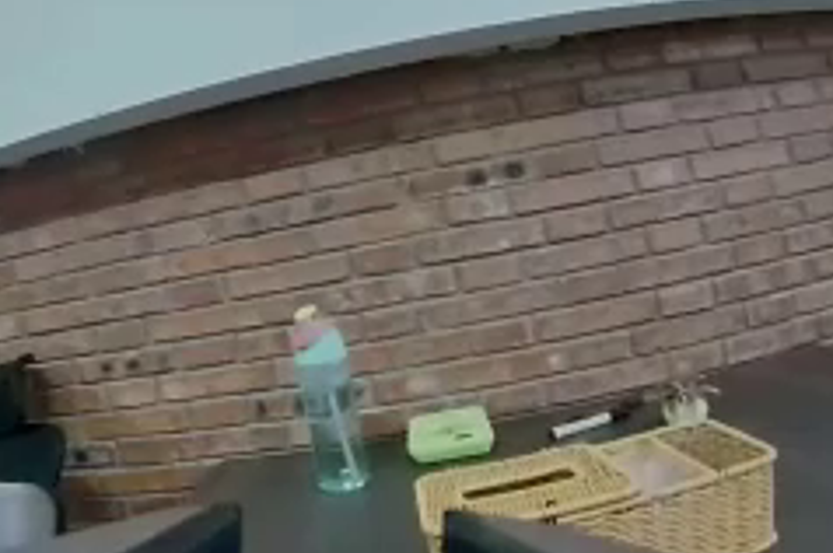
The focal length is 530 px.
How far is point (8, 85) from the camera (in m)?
0.920
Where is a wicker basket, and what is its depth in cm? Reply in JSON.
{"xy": [565, 481], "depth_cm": 41.9}
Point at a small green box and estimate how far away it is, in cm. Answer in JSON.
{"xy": [439, 439], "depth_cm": 80.3}
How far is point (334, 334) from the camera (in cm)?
76.2
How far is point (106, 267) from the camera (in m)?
1.028
